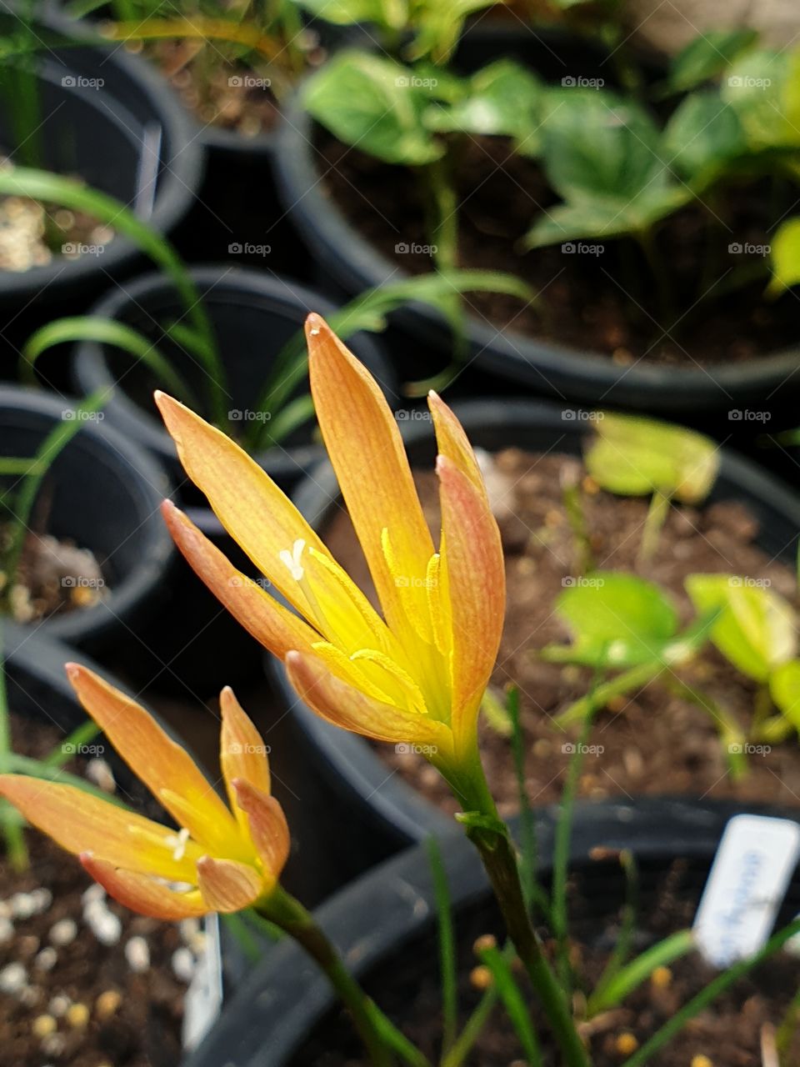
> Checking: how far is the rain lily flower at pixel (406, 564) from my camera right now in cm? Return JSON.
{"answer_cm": 23.8}
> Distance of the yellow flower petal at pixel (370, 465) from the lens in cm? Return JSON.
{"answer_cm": 23.6}
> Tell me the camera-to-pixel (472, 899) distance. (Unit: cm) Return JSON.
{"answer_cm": 30.9}
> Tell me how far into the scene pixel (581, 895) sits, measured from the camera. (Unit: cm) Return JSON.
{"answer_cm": 32.0}
